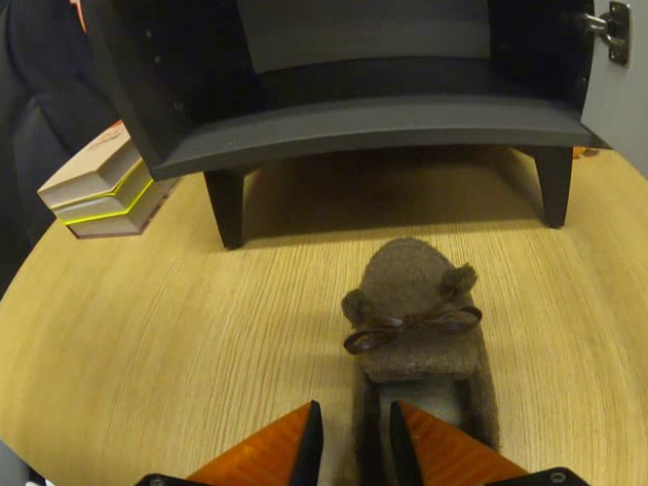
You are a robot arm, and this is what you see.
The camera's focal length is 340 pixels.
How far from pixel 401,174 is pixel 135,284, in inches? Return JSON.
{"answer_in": 12.1}
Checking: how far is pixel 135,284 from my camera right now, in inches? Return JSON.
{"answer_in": 12.1}
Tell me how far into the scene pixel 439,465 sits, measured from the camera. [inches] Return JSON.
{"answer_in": 3.1}
